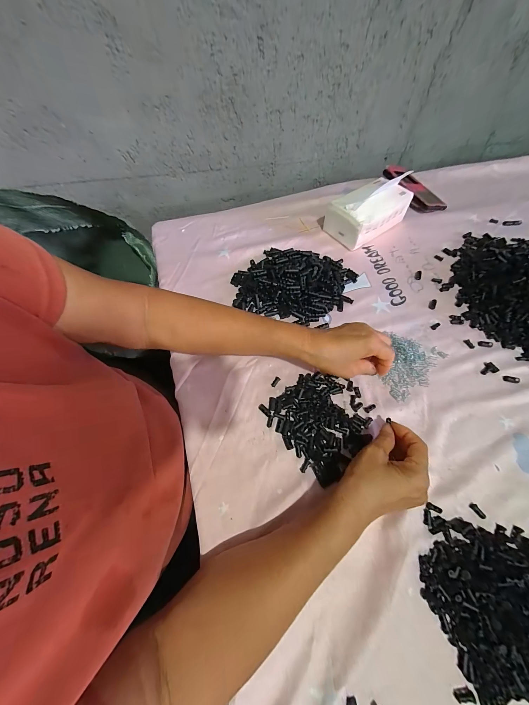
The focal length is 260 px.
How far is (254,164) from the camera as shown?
2.510 ft

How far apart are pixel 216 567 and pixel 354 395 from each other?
0.272m

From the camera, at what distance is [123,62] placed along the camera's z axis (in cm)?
53.4

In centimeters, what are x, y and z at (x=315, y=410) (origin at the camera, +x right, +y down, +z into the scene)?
(7.3, 8.3, 36.7)

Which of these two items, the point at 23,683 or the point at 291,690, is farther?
the point at 291,690

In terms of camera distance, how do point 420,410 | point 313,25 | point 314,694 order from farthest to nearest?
point 313,25, point 420,410, point 314,694

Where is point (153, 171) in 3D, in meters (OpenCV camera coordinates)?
(-0.308, -0.503, 0.711)

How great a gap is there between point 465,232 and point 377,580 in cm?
66.5

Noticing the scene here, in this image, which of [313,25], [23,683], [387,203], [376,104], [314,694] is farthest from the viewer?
[376,104]

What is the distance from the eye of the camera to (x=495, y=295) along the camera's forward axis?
1.487 ft

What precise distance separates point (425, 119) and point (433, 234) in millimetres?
500

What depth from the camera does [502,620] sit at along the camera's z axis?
261 mm

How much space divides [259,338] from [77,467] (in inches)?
8.73

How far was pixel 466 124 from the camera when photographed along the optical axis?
2.578 feet

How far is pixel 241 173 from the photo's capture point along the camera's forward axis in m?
0.782

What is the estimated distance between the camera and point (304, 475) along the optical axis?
33.2 cm

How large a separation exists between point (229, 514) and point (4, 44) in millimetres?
907

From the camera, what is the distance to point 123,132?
62.6 cm

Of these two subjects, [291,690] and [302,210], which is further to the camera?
[302,210]

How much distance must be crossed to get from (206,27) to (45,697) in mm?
924

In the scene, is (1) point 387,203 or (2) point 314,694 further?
(1) point 387,203

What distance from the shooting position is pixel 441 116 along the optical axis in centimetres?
76.3

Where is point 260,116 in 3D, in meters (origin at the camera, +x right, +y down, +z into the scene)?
(-0.010, -0.611, 0.663)
